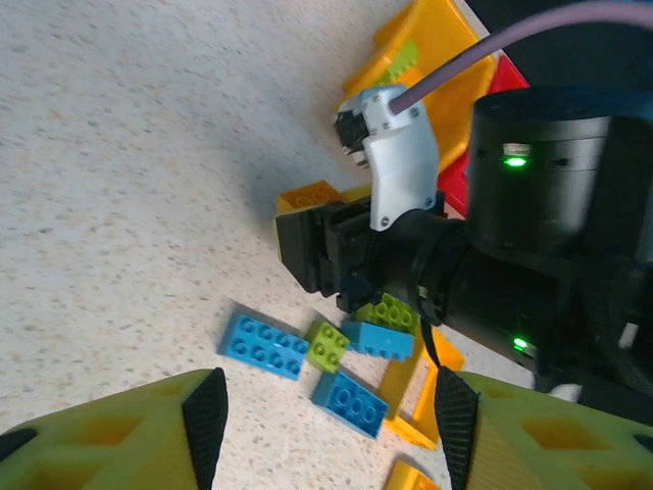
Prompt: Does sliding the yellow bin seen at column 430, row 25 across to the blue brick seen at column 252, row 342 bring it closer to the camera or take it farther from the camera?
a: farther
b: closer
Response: b

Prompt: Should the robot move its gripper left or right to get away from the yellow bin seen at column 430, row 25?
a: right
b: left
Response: b

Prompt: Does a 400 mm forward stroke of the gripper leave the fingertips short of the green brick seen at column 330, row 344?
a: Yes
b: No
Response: b

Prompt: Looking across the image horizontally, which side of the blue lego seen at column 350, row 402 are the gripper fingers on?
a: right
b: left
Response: b

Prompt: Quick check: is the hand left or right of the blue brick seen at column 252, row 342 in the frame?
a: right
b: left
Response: a

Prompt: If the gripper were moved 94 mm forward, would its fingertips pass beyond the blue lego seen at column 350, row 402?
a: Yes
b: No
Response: b

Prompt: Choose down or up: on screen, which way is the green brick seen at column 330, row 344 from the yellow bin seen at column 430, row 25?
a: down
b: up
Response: a

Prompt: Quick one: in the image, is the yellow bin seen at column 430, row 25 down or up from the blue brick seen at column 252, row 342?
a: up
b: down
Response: a

